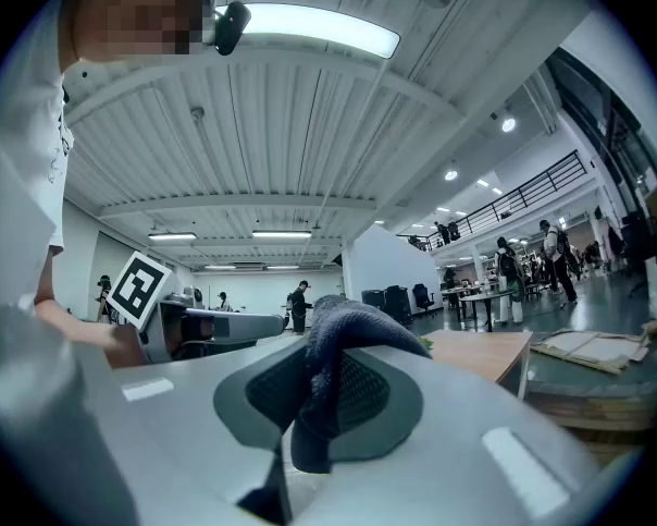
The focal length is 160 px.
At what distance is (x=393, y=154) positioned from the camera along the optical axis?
183.6 centimetres

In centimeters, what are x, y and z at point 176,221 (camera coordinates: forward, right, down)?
(278.4, -332.7, -87.8)

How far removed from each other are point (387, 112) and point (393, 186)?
118.4cm

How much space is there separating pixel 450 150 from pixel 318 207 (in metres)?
2.066

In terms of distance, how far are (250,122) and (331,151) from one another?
987 millimetres

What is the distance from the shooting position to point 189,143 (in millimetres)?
1266

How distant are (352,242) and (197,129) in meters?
4.018

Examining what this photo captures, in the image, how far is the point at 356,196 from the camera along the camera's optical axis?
2793 mm

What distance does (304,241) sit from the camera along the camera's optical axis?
14.726 ft

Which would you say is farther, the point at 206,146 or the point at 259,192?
the point at 259,192

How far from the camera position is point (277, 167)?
194.3 cm

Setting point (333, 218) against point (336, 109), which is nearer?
point (336, 109)

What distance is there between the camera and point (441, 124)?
1.276 meters

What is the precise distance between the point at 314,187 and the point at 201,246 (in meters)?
3.713

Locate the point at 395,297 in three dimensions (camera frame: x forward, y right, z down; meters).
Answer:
(4.191, 1.780, 0.936)

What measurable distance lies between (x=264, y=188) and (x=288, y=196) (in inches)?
15.86

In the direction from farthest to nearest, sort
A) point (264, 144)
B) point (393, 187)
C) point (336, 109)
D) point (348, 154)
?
point (393, 187) > point (348, 154) > point (264, 144) > point (336, 109)

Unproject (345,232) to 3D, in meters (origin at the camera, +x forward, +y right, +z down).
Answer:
(4.407, 0.458, -0.826)

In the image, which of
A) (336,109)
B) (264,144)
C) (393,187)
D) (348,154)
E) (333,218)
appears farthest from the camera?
(333,218)

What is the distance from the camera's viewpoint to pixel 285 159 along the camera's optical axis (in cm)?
183.4

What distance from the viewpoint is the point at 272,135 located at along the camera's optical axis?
1.464 metres

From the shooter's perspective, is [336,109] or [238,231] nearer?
[336,109]

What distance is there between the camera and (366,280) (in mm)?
4658
